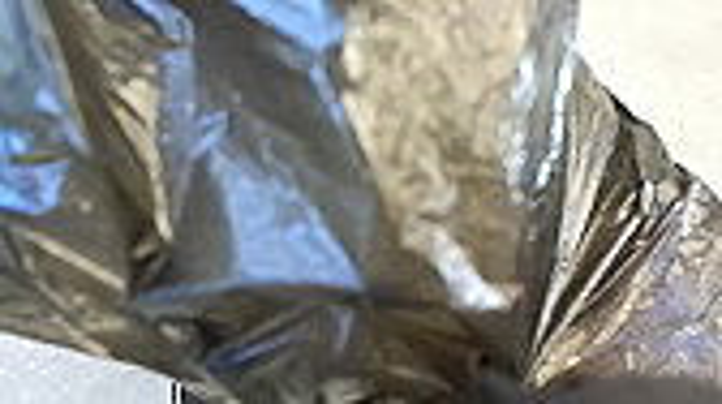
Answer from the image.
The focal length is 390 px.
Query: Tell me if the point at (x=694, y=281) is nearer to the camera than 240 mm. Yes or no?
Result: Yes.
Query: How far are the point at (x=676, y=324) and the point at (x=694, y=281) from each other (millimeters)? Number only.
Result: 16
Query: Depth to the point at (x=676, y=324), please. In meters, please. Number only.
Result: 0.132
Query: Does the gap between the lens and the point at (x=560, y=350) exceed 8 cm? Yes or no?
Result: Yes.
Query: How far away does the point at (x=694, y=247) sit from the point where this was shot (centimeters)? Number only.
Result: 13.3
